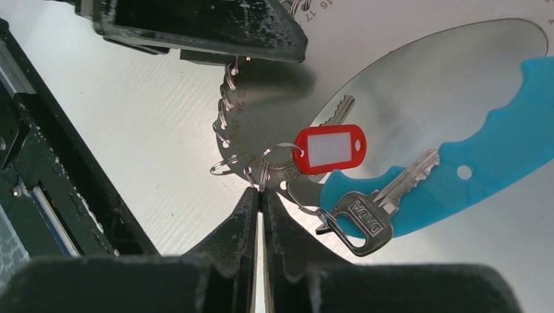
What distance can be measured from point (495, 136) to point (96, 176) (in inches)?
11.92

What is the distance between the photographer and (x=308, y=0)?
169 mm

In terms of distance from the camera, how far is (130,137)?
10.49 inches

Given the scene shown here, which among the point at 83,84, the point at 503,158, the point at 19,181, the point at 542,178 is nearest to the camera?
the point at 503,158

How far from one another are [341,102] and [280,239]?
10.5 centimetres

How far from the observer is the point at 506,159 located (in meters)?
0.132

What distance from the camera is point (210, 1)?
0.135m

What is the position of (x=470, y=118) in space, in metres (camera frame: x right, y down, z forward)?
(0.095, -0.019, 0.165)

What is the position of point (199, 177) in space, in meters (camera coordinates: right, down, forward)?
(-0.057, 0.015, 0.239)

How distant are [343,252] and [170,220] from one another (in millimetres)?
138

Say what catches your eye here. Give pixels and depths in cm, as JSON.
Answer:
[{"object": "black-headed key", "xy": [359, 221], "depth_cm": 13.5}, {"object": "red tag", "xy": [330, 148], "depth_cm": 14.4}]

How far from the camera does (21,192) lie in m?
0.335

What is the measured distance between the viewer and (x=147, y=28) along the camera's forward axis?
0.434ft

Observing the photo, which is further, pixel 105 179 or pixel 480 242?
pixel 105 179

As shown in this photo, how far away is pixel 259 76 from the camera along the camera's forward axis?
0.549 feet

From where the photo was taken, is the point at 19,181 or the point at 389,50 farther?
the point at 19,181

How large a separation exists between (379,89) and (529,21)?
6.9 centimetres

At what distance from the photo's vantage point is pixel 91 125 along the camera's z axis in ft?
0.941
